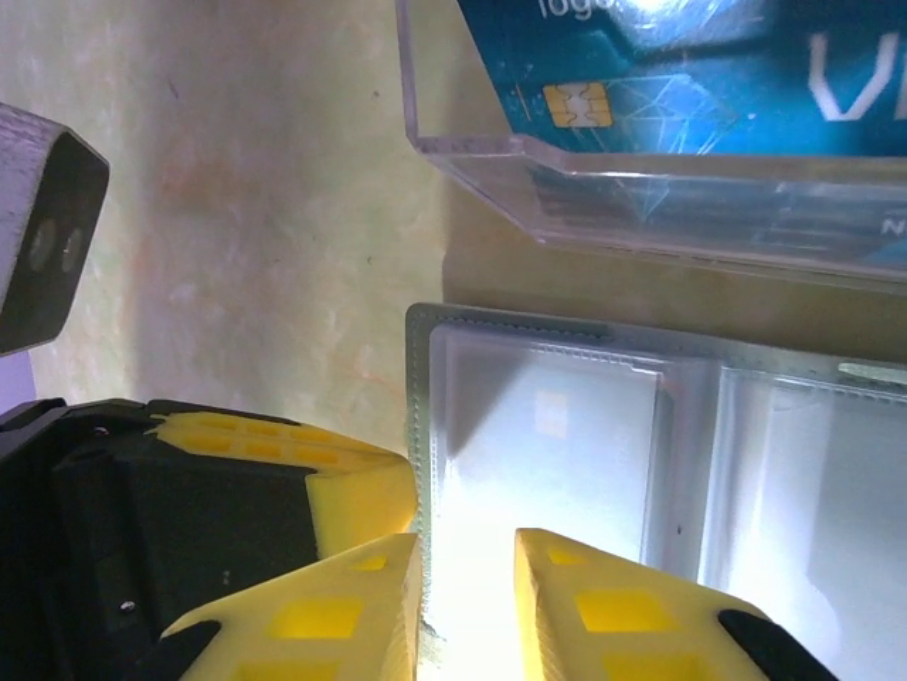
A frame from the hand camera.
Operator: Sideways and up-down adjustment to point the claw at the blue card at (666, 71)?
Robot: Right 2.8 cm, then up 7.4 cm
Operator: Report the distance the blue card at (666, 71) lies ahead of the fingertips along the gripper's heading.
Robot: ~1.7 cm
